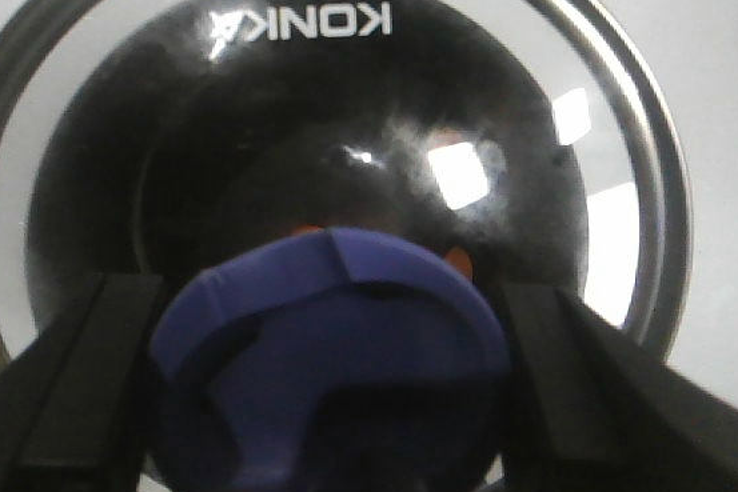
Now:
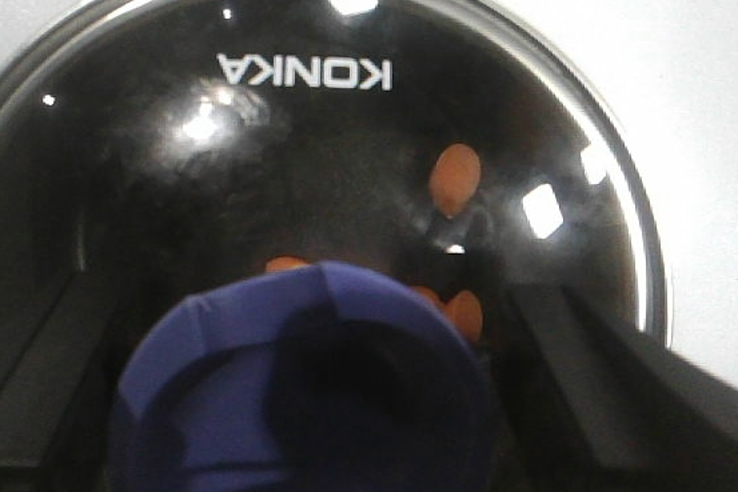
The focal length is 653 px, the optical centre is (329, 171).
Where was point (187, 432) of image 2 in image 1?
moved
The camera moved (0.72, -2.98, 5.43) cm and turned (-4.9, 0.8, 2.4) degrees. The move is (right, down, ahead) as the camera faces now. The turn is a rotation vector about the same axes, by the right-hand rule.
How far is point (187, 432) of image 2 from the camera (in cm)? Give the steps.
Same point in image 1: it moved, so can't triangulate
Depth by eye ≈ 9.5 cm
